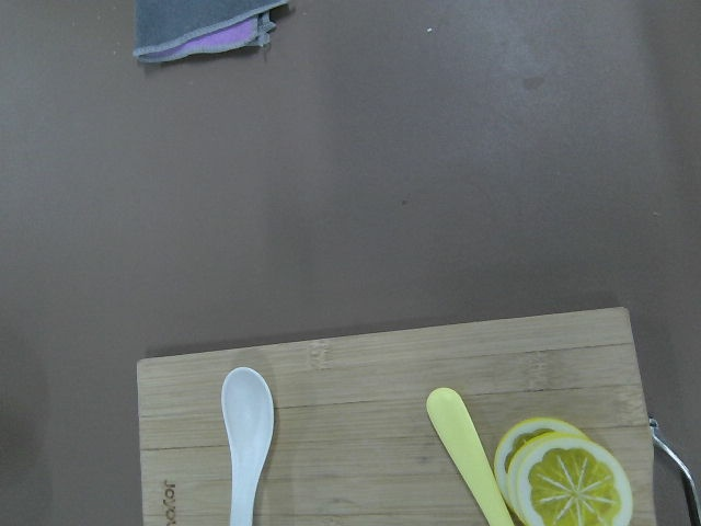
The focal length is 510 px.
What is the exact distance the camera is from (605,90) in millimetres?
319

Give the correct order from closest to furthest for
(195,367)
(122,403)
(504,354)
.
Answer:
(504,354), (195,367), (122,403)

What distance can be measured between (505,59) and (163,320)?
310mm

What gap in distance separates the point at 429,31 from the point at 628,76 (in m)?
0.13

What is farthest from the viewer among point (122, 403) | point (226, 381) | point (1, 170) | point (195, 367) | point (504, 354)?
point (1, 170)

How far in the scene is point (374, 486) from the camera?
316 mm

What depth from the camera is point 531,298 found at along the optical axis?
31.7 centimetres

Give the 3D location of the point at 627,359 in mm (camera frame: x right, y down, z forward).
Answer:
(154, 55, 284)

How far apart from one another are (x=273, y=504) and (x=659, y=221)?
30.0cm

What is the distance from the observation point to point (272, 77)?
387mm

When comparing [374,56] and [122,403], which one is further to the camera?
[122,403]

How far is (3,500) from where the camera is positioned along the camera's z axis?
41.0 centimetres

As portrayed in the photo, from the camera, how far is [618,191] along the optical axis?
0.31 metres

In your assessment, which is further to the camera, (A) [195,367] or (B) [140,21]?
(B) [140,21]

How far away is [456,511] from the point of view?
300 mm

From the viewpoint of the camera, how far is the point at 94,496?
38.7cm

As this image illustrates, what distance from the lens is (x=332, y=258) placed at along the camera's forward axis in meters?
0.36

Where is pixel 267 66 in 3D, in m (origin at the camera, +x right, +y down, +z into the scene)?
(-0.064, -0.150, 0.389)

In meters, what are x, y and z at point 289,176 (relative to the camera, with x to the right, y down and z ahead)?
(-0.046, -0.062, 0.373)

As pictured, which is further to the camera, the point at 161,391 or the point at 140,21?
the point at 140,21

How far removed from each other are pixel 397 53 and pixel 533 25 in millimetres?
93

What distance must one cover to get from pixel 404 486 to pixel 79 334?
0.28 meters

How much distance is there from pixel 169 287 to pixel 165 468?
131 mm
